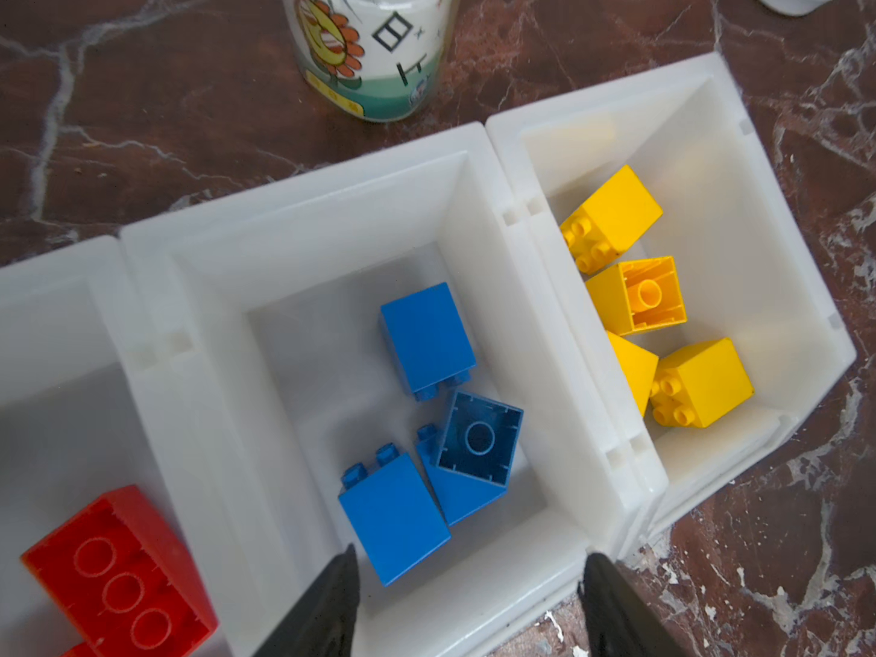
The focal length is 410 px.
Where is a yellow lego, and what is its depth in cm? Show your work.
Location: (619, 213)
Opposite edges: (587, 199), (630, 247)
Apparent span = √((630 - 587)² + (247 - 199)²) = 64 px
Physical span ≈ 3.2 cm
Depth = focal length × physical span / apparent span = 410 × 3.2 / 64 = 20.5 cm
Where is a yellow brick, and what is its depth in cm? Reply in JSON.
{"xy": [635, 293], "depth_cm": 19.8}
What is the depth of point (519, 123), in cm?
15.2
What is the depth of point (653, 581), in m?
0.225
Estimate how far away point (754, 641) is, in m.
0.234
